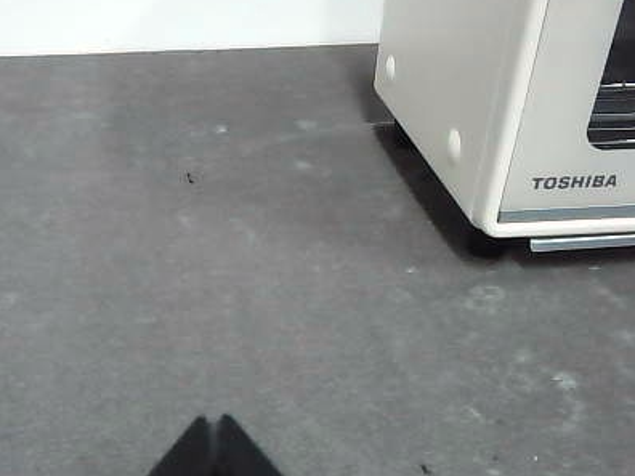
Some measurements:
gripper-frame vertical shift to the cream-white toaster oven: 3.8 centimetres up
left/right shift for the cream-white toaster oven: 14.1 centimetres to the right
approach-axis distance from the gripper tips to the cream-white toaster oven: 21.8 centimetres
